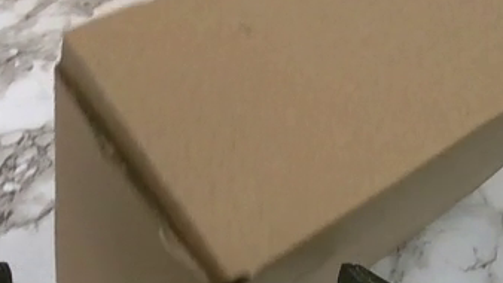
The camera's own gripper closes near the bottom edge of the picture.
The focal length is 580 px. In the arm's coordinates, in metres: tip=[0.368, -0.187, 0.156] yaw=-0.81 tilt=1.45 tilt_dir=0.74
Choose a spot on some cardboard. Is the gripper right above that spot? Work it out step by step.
Cardboard: at (268, 124)
Where the gripper would land: (172, 278)
Error right in the picture: about 0.012 m
Error up in the picture: about 0.012 m
Picture right, in the arm's axes = (cos(yaw), sin(yaw)) = (cos(-0.81), sin(-0.81)) = (0.689, -0.724)
Picture up, in the arm's axes = (-sin(yaw), cos(yaw)) = (0.724, 0.689)
Move = error right * picture right + error up * picture up = 0.012 * (0.689, -0.724) + 0.012 * (0.724, 0.689) = (0.017, 0.000) m
Goal = tip + move = (0.368, -0.187) + (0.017, 0.000) = (0.385, -0.187) m
Distance to move = sqrt(0.017^2 + 0.000^2) = 0.017 m
Lined up (within 0.02 m)? 0.017 < 0.02, so yes
